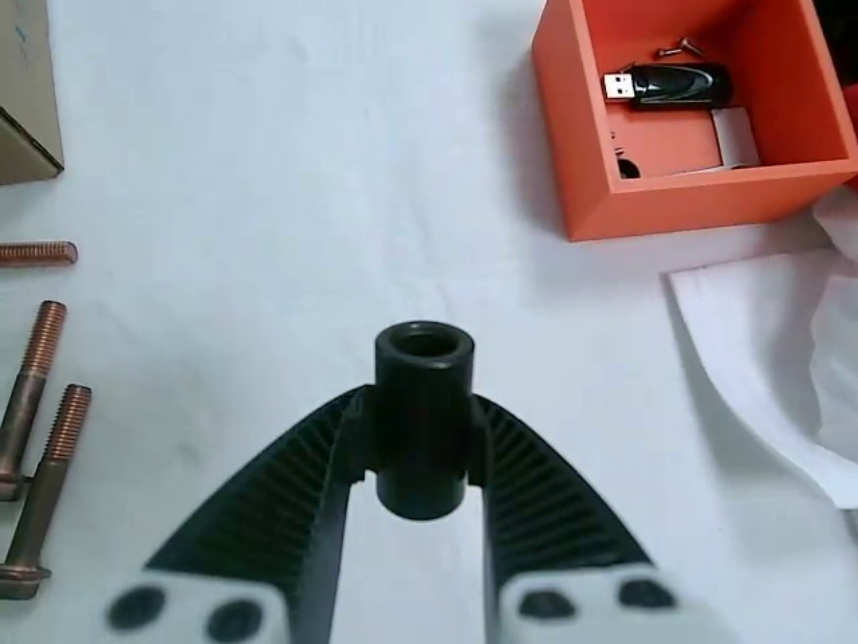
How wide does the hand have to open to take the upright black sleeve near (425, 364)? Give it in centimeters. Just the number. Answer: 2.3
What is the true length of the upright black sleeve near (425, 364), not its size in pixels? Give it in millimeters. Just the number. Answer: 44
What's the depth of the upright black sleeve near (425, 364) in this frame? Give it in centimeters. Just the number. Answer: 11.9
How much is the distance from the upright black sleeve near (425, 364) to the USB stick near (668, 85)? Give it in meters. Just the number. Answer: 0.217
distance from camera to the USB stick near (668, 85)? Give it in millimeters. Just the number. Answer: 271
